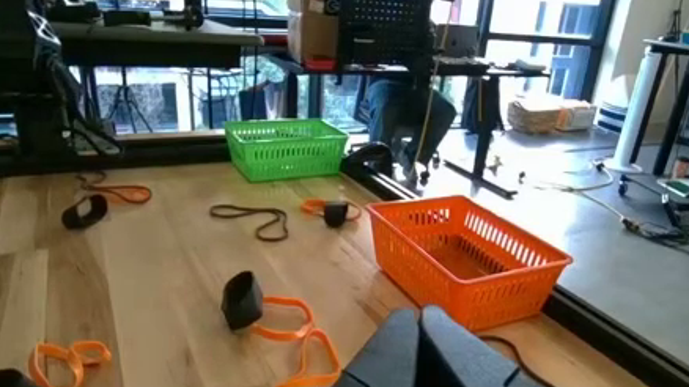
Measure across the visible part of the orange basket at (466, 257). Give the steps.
Physical size ~ 16.9 cm
Opposite edges: (366, 209), (542, 307)
Size in the image = sqrt((542 - 366)**2 + (307 - 209)**2) = 201 px
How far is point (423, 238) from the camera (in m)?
0.496
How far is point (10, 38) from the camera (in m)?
0.552
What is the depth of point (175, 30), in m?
0.930
